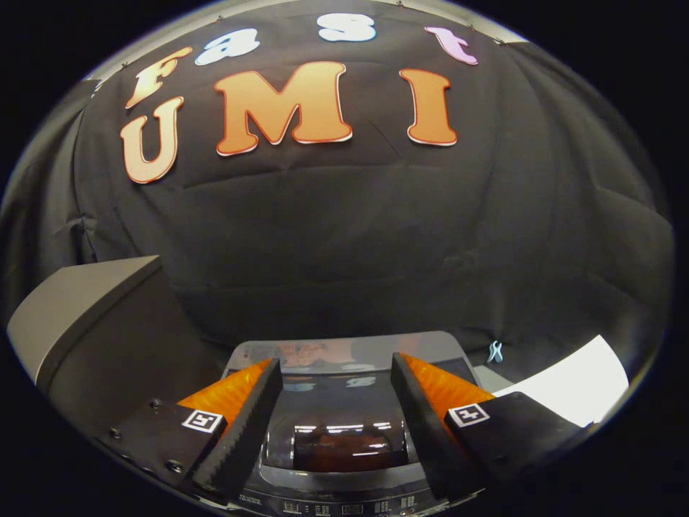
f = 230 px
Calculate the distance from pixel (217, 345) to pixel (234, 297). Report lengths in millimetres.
around 357 millimetres
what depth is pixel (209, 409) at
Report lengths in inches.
around 2.7 inches
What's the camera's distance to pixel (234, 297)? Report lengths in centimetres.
around 73.1 centimetres
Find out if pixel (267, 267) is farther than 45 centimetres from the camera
yes
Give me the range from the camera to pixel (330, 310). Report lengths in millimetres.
around 782 millimetres
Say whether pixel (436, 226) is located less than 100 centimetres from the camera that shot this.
yes
